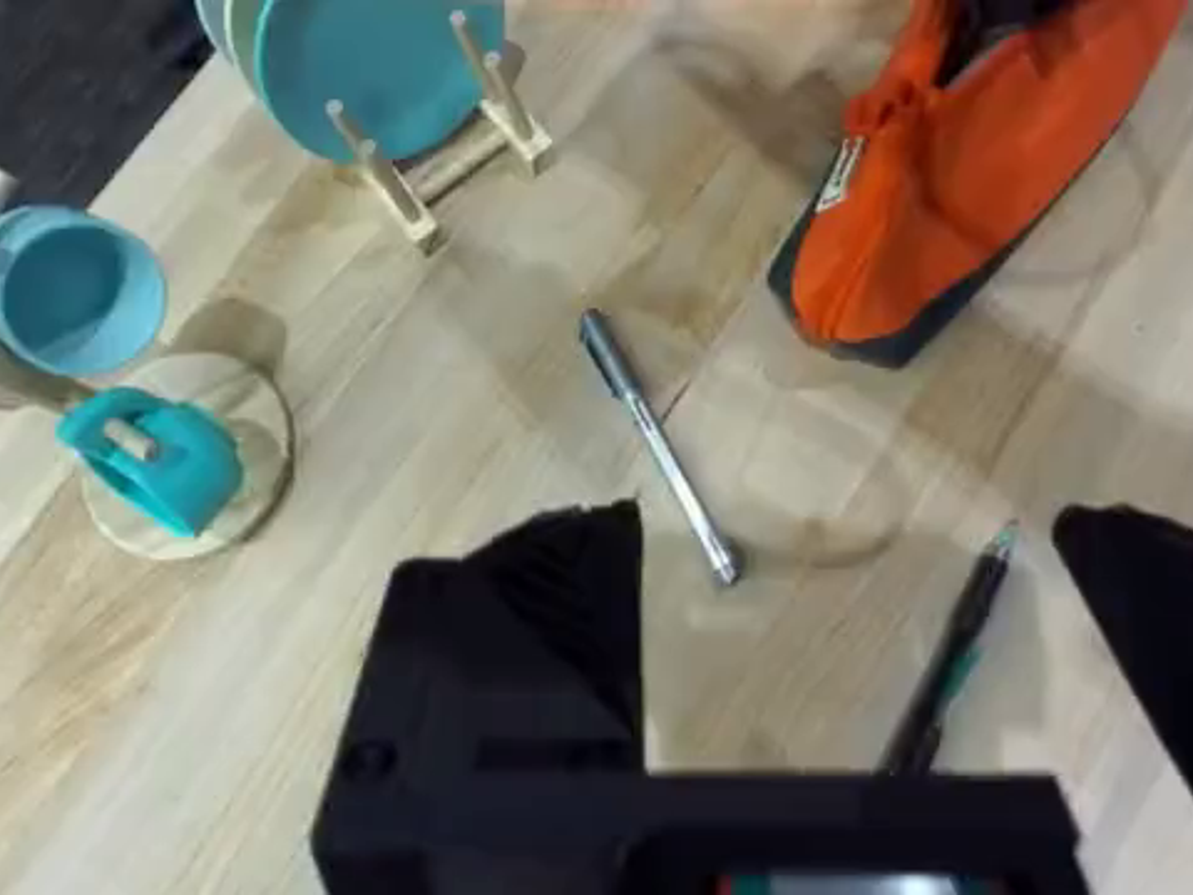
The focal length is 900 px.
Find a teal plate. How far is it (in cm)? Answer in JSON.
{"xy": [366, 53], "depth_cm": 39.2}
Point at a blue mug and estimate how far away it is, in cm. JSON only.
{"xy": [63, 282], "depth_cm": 32.2}
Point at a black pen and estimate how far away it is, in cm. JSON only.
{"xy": [913, 749], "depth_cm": 36.8}
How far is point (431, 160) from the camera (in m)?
0.453
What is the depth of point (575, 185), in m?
0.445
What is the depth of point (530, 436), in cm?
41.9
